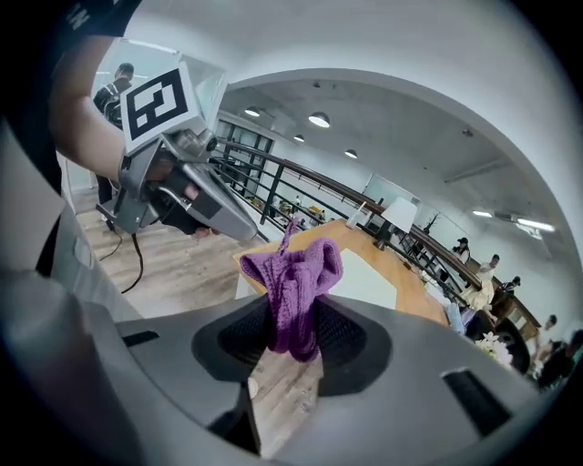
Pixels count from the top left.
Query: From where the camera sits, does the point at (331,114) lie nearer than the purple cloth? Answer yes or no. (Use missing if it's out of view.)
Result: No.
